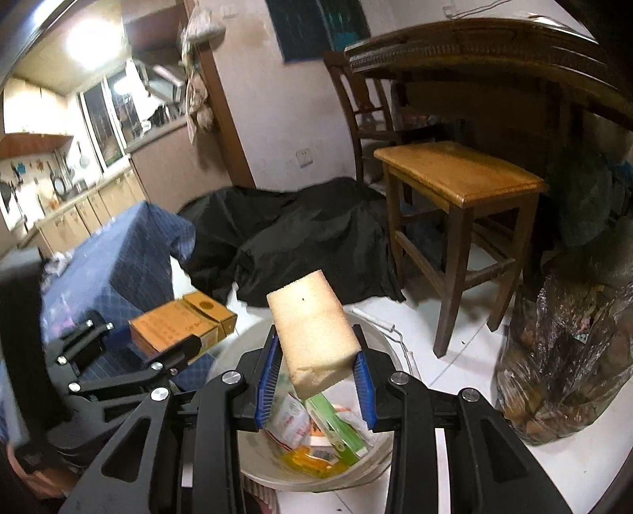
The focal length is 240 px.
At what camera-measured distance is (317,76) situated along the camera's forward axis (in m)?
1.05

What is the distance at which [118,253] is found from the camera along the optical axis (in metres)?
0.27

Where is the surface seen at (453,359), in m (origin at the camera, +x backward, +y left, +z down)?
(-0.537, -0.359, 0.233)

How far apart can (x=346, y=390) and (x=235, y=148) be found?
1.13 meters

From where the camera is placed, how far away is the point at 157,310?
0.18 metres

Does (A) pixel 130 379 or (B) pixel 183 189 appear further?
(B) pixel 183 189

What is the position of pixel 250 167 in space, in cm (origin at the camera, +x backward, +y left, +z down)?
(-112.4, 33.2, -52.0)

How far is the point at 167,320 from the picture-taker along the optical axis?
172 millimetres

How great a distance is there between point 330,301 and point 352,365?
0.04 m

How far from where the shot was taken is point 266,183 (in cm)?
120.9

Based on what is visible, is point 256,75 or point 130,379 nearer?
point 130,379

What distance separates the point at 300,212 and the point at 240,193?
34.9 cm

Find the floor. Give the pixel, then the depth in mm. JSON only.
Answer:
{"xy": [447, 372], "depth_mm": 517}

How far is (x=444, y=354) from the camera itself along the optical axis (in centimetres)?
55.0

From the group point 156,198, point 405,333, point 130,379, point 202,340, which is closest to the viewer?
point 130,379

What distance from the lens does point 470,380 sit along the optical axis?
476 millimetres

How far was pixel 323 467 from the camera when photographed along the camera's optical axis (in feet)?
0.97

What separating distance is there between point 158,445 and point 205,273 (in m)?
1.05
